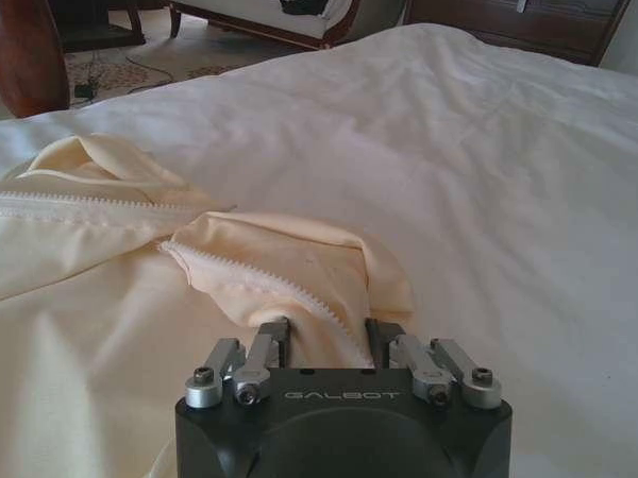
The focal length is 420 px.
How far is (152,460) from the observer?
0.193m

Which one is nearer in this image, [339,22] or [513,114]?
[513,114]

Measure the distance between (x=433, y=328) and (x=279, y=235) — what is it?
0.124 meters

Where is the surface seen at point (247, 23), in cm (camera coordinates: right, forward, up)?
(-52.4, 299.6, 157.0)

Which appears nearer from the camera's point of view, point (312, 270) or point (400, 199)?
point (312, 270)

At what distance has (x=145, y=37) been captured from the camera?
3334 millimetres

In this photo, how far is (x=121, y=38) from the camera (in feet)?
9.951

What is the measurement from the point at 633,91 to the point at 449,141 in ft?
2.411

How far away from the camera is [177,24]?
11.291ft

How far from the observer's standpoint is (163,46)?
3.199m

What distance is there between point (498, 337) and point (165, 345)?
217 mm

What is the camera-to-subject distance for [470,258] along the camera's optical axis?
1.146ft

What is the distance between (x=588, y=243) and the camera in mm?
387

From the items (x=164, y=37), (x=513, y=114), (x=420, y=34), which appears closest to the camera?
(x=513, y=114)

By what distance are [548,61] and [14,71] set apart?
3.890ft

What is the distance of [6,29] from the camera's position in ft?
1.769

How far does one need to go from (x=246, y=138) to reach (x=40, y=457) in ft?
1.162

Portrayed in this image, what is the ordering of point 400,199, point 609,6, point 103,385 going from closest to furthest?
1. point 103,385
2. point 400,199
3. point 609,6

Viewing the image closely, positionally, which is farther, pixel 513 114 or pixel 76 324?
pixel 513 114

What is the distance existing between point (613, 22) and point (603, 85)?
5.379ft

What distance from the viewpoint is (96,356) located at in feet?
0.730

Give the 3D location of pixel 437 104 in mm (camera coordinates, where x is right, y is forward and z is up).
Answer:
(189, 668, 215)

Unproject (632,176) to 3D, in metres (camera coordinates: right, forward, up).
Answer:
(0.396, 0.533, 0.079)
